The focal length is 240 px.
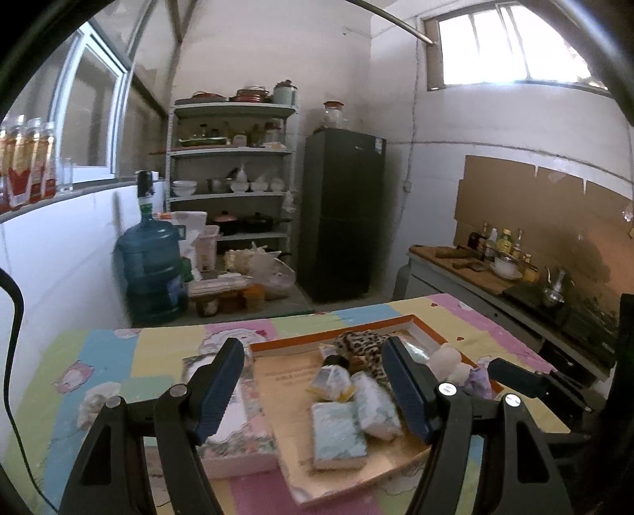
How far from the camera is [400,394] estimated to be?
3.45 inches

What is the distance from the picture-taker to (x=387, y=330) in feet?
1.354

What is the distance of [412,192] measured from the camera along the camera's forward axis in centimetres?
185.0

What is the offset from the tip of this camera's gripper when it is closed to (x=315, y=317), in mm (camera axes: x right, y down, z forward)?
(1, 44, 340)

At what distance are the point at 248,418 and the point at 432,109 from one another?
2178 millimetres

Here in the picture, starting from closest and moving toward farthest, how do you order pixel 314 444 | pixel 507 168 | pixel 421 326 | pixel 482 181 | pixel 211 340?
1. pixel 314 444
2. pixel 211 340
3. pixel 421 326
4. pixel 507 168
5. pixel 482 181

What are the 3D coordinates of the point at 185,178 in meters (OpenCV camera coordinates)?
(-1.113, -0.839, 1.759)

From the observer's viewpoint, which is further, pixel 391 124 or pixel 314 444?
pixel 391 124

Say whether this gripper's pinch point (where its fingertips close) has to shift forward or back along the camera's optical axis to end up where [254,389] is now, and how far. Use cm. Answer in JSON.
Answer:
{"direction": "forward", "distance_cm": 9.9}

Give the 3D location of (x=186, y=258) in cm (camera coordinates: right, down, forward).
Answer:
(-66.4, -9.5, 113.9)

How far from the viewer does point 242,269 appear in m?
1.177

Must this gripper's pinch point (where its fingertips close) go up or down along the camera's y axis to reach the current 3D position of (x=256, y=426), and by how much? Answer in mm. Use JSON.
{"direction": "down", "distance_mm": 99}

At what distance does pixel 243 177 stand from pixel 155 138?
89.2 centimetres

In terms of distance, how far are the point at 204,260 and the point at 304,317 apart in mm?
1056

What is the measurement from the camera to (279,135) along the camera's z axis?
6.305 ft

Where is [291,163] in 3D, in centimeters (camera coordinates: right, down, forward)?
(-18.1, -89.1, 176.9)

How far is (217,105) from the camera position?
138.2 cm

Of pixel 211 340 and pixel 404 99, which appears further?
pixel 404 99

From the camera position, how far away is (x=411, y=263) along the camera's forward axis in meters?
1.305

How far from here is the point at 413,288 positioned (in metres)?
1.295

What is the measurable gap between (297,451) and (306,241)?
6.588 feet

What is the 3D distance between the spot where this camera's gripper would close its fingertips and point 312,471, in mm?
168

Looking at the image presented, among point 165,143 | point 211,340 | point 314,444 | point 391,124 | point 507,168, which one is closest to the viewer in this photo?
point 314,444

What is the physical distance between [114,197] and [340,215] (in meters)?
1.606

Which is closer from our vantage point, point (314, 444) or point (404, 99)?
point (314, 444)

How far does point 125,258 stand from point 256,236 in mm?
1240

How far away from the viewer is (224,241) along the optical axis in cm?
189.8
